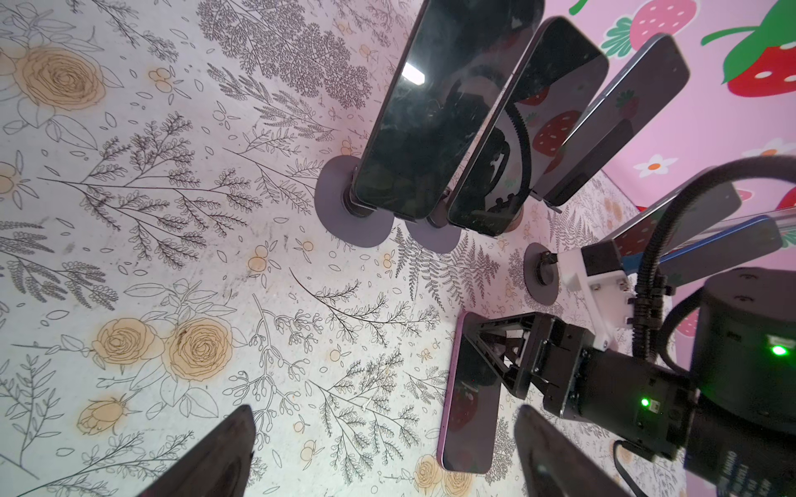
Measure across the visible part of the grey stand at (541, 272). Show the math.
True size ≈ 8.2 cm
Opposite edges: (541, 244), (541, 303)
Apparent size = 303 - 244 = 59 px
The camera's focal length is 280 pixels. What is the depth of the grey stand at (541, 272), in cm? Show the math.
Distance = focal length * true size / apparent size = 280 * 8.2 / 59 = 38.9 cm
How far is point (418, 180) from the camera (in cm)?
20.5
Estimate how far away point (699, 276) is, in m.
0.433
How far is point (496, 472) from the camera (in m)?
0.305
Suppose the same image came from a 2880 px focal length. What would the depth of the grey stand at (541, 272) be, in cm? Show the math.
Distance = focal length * true size / apparent size = 2880 * 8.2 / 59 = 400.3 cm
